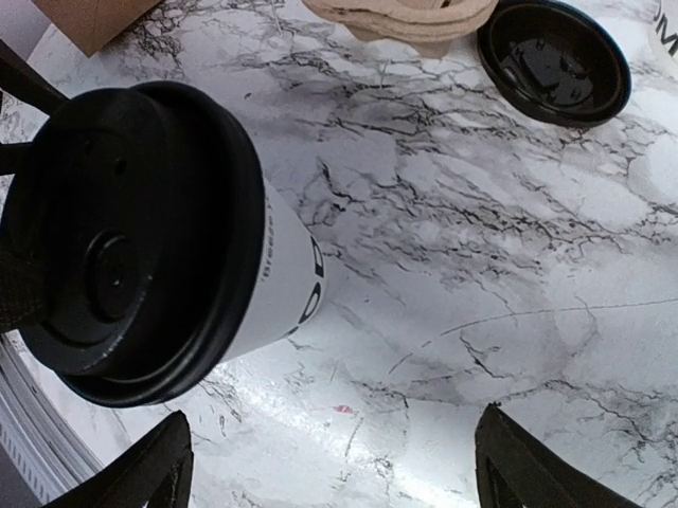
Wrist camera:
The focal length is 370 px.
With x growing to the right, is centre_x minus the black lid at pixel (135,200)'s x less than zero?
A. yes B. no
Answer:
B.
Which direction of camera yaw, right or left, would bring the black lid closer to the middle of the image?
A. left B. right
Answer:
A.
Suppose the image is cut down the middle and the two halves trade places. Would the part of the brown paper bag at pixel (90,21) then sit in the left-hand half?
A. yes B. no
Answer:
B.
